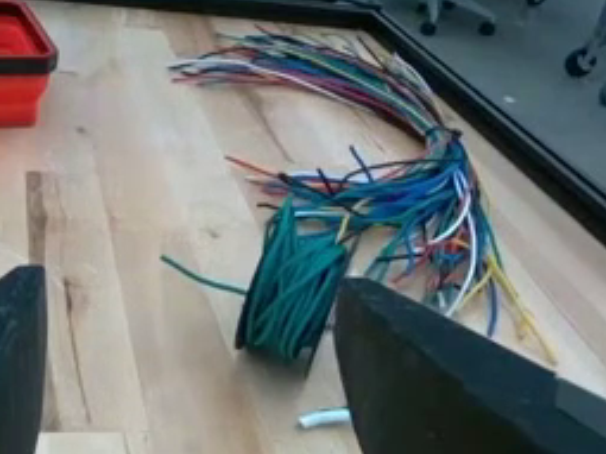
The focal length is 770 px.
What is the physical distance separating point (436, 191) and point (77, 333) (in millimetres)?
257

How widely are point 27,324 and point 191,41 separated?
24.71 inches

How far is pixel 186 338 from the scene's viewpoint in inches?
13.90

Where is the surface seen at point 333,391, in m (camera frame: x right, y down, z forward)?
(0.011, 0.071, 0.353)

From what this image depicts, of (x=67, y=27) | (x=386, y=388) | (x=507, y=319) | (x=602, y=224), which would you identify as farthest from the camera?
(x=67, y=27)

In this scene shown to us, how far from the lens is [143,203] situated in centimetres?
43.8

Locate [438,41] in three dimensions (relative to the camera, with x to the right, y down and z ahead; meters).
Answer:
(0.578, -0.826, 3.589)

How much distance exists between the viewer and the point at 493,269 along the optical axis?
46.5 centimetres

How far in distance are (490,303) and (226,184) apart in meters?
0.162

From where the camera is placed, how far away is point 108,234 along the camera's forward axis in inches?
15.89

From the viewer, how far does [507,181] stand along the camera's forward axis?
586 mm

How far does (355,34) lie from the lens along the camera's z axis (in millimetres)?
808

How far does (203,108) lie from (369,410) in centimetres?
48.9

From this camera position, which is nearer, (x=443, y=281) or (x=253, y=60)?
(x=443, y=281)

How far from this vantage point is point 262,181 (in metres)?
0.493

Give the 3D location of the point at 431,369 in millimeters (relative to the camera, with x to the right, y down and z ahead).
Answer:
(12, 14, 84)

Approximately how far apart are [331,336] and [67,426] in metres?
0.138

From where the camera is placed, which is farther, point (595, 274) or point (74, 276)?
point (595, 274)

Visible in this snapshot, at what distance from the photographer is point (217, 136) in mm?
535

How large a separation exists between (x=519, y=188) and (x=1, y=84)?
36.2cm

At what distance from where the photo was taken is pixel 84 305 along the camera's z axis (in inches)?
13.83

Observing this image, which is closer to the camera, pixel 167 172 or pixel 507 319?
pixel 507 319

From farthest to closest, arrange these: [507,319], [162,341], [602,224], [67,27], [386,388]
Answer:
[67,27]
[602,224]
[507,319]
[162,341]
[386,388]
